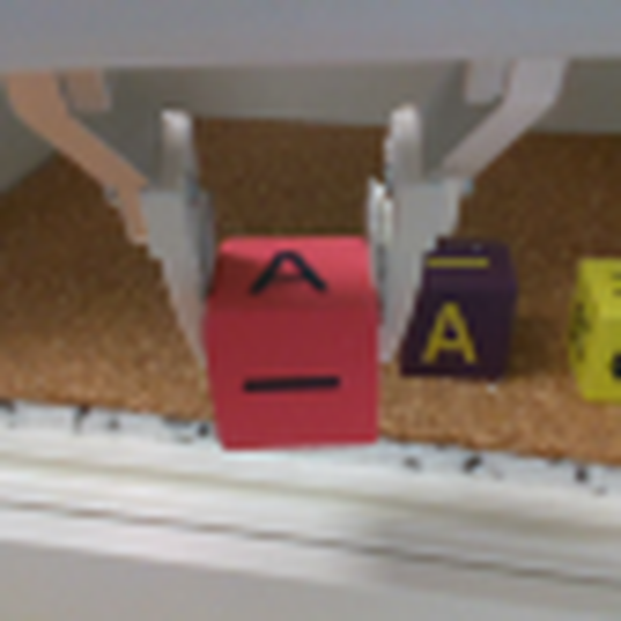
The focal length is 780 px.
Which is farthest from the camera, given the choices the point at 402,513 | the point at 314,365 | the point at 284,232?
the point at 284,232

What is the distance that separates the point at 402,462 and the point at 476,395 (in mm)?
35

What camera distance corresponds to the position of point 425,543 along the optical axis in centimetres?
22.4

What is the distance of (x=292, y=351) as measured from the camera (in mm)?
183

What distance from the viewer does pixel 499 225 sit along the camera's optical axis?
1.237ft

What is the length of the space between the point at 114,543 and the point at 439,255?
139 millimetres

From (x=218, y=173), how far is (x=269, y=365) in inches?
11.05

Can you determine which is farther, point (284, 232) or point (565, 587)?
point (284, 232)

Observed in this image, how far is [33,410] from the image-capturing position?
269 millimetres

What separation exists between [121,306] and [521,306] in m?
0.161

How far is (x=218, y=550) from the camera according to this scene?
22.5cm

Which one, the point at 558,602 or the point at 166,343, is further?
the point at 166,343

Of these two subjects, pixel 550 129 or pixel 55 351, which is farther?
pixel 550 129

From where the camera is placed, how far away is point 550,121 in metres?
0.508

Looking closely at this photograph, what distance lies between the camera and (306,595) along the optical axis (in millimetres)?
214

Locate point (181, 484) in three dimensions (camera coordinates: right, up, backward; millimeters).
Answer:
(-44, -55, -248)

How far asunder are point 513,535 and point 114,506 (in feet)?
0.395

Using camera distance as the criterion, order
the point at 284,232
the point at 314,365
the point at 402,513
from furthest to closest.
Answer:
1. the point at 284,232
2. the point at 402,513
3. the point at 314,365

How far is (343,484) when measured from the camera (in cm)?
24.6

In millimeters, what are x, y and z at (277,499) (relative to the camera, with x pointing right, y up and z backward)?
(-13, -58, -241)

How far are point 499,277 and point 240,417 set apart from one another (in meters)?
0.105

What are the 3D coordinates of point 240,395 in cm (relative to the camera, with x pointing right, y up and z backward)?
(-1.9, -2.1, -19.0)

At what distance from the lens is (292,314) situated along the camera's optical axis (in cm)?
17.6
